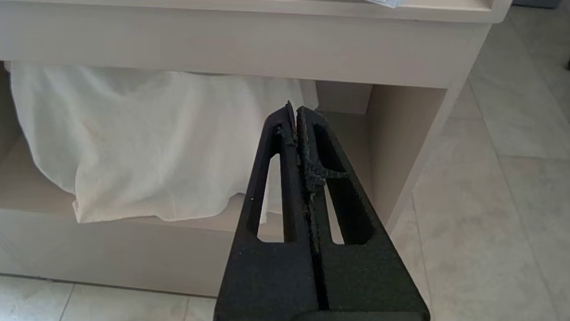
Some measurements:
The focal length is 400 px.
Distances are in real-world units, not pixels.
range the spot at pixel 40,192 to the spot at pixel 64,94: 27.3 cm.
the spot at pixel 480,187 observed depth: 135.7 cm.
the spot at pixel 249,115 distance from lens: 64.1 cm.
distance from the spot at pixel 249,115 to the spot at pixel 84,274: 69.8 cm.
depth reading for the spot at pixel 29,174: 83.1 cm.
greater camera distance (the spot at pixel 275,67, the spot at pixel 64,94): The spot at pixel 64,94.
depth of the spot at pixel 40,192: 80.9 cm.
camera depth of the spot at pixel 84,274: 102.3 cm.
